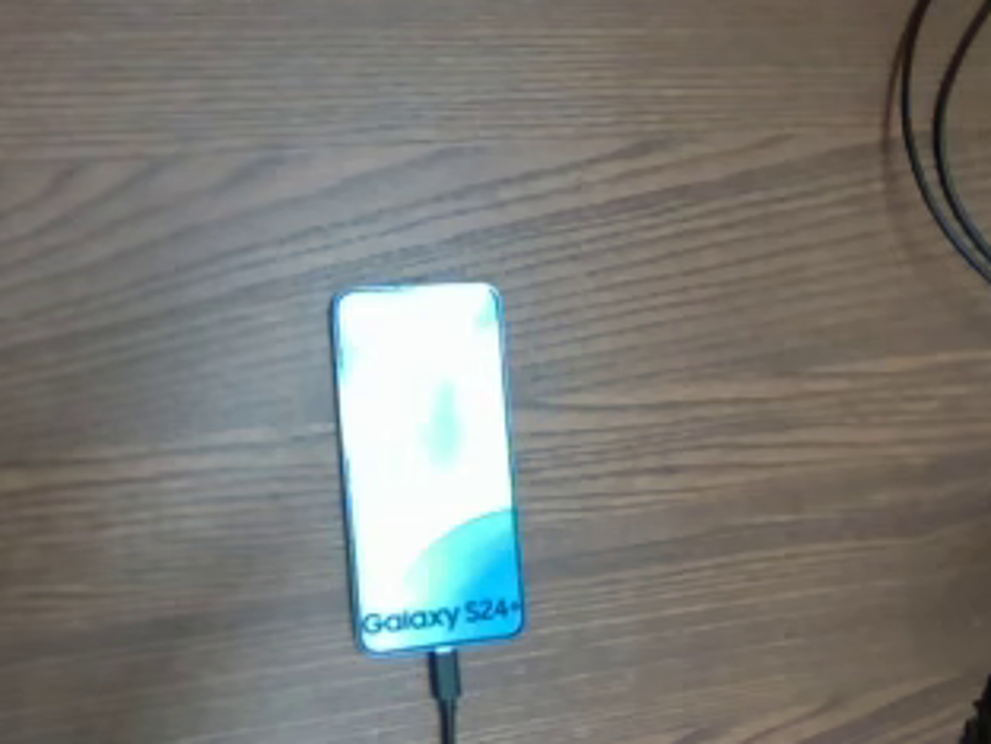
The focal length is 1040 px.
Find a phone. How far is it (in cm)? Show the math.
Position in the image: (420, 335)
Edges: (415, 287), (441, 645)
Apparent span = √((441 - 415)² + (645 - 287)²) = 359 px
True span ≈ 15.6 cm
Depth = focal length × true span / apparent span = 1040 × 15.6 / 359 = 45.2 cm
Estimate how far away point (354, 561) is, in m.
0.444
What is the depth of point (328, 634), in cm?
44.3
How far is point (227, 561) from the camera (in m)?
0.434
